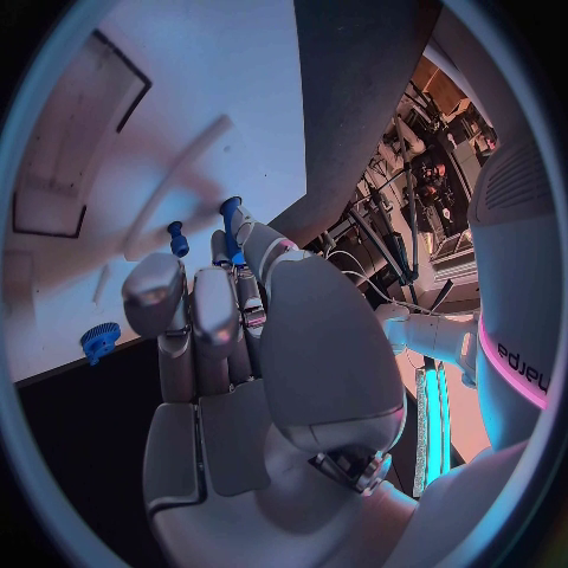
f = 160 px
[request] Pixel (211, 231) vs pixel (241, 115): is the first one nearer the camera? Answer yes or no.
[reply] No.
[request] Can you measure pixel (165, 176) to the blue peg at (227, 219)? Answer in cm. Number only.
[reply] 5.7
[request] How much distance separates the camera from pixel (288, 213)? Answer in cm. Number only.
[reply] 25.2
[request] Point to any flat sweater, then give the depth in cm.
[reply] Not visible.
